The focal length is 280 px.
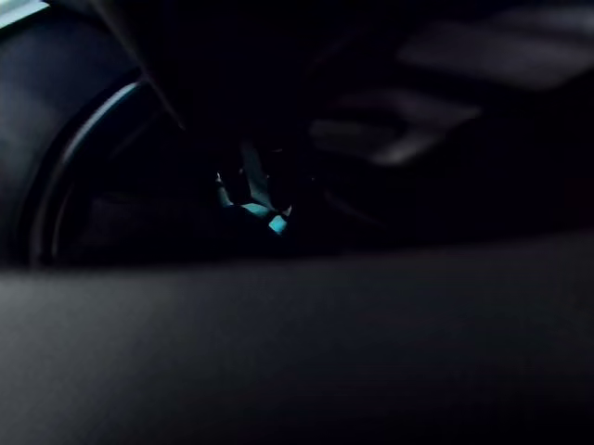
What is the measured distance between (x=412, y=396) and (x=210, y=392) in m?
0.036

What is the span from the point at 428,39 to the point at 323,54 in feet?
0.135

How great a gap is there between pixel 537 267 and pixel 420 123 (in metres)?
0.070

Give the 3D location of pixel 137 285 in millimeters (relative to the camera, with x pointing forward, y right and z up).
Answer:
(62, -37, -12)

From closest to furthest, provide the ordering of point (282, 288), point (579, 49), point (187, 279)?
point (282, 288) → point (187, 279) → point (579, 49)

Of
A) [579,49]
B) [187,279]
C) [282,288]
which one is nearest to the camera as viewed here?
[282,288]

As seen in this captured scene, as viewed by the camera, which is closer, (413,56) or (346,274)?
(346,274)

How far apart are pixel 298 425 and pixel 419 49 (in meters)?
0.122

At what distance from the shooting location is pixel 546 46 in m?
0.104

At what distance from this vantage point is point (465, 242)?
88 mm

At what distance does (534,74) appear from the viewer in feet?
0.353

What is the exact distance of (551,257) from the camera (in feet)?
0.221

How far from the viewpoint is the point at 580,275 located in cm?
6.4

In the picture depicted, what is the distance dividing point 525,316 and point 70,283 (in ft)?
0.328

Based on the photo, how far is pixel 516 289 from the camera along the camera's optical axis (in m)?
0.064

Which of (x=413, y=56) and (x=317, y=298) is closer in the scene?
(x=317, y=298)

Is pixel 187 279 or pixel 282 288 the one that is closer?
pixel 282 288

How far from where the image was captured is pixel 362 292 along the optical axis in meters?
0.064

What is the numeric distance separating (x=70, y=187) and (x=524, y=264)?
14.6cm

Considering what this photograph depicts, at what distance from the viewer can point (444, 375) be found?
53mm

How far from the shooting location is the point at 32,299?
5.8 centimetres

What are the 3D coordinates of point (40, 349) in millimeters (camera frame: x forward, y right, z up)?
(51, -49, -22)

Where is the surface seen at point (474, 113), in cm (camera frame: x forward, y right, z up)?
(11.2, 6.7, 4.7)
